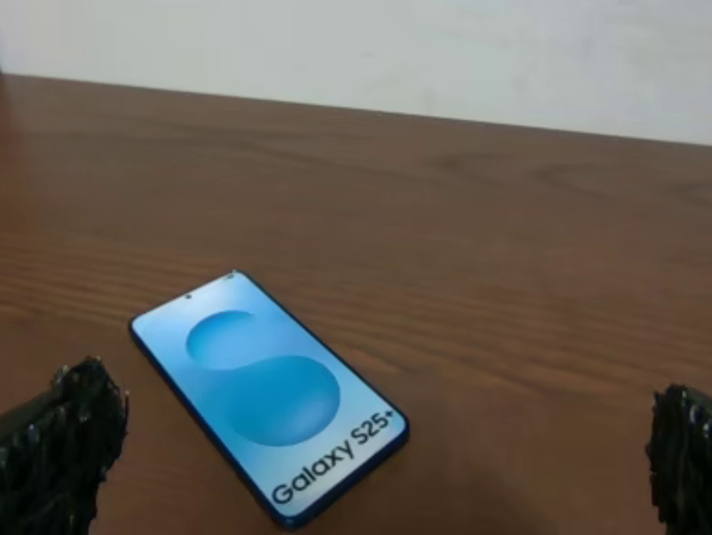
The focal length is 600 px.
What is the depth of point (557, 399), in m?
0.305
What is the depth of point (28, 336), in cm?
32.5
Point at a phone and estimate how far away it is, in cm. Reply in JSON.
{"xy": [294, 416], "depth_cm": 28.2}
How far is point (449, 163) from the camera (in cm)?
52.3
